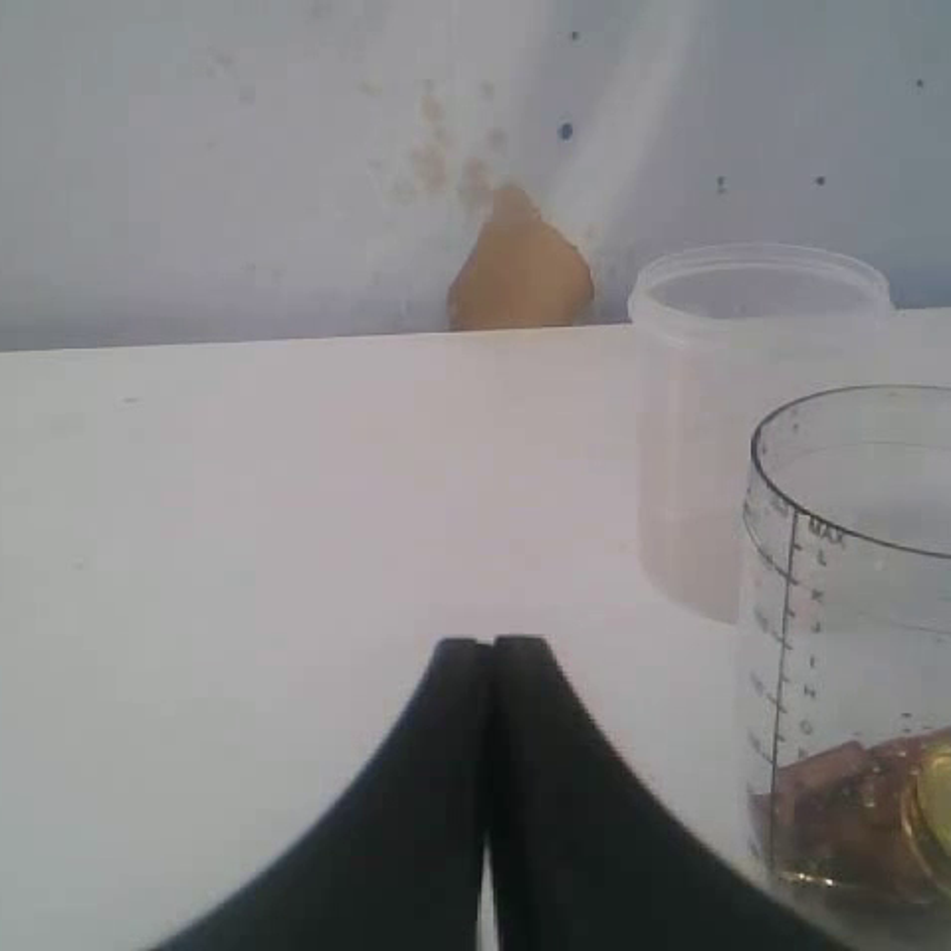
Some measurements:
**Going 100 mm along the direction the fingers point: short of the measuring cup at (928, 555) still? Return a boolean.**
false

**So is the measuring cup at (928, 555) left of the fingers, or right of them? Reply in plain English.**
Right, I think.

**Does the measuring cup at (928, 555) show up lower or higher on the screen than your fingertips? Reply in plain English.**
The measuring cup at (928, 555) is higher in the photo.

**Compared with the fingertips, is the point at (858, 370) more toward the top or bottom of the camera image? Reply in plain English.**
The point at (858, 370) is closer to the top edge than the fingertips.

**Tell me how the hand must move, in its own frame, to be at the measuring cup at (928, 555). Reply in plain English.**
Move 91 mm right, 22 mm down and 77 mm forward.

